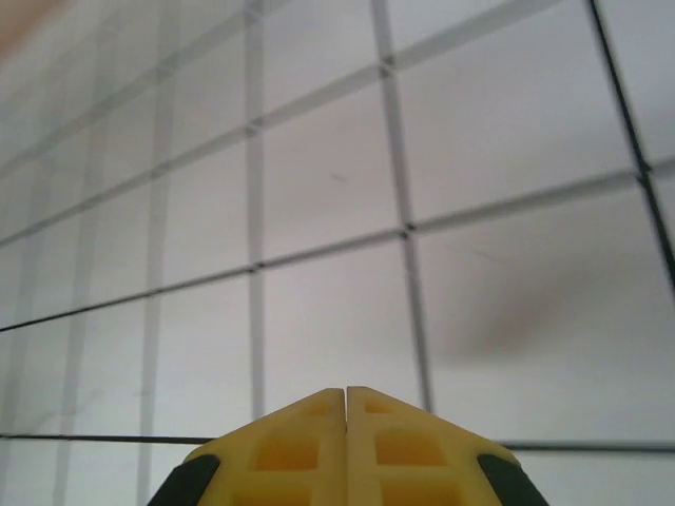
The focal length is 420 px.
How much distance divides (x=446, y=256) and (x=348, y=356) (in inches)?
2.77

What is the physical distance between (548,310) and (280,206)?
0.525 ft

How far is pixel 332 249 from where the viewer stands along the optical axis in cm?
23.1

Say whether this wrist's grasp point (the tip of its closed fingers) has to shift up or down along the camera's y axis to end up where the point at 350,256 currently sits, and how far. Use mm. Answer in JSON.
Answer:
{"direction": "up", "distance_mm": 35}

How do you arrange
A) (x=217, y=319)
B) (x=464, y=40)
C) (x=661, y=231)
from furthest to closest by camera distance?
(x=217, y=319), (x=464, y=40), (x=661, y=231)

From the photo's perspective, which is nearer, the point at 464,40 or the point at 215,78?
the point at 464,40

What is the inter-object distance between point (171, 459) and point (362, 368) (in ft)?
0.485

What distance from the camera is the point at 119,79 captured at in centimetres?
40.3

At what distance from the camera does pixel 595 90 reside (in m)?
0.178

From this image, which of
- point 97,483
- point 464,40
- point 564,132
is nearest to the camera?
point 564,132

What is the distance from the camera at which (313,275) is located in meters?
0.234

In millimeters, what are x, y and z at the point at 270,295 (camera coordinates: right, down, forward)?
(-39, 23, 247)

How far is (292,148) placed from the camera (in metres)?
0.263

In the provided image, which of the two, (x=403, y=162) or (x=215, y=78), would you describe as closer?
(x=403, y=162)

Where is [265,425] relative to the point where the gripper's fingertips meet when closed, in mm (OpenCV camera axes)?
(-15, -5, -20)

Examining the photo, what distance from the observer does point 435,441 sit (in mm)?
68

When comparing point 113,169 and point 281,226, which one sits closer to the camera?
point 281,226

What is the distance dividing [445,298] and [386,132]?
0.321 ft

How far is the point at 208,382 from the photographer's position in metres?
0.259

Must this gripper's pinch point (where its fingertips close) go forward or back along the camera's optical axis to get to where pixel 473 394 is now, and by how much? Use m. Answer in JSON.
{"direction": "forward", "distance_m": 0.085}

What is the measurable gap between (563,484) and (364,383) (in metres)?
0.090

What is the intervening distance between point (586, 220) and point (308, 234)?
0.458 feet

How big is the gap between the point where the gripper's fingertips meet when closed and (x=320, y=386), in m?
0.129

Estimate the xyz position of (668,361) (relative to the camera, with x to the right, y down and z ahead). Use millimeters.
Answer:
(118, 37, 147)

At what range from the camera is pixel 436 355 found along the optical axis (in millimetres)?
190

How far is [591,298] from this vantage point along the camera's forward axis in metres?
0.163

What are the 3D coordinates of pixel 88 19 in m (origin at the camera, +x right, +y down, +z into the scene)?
(-0.284, -0.271, 0.470)
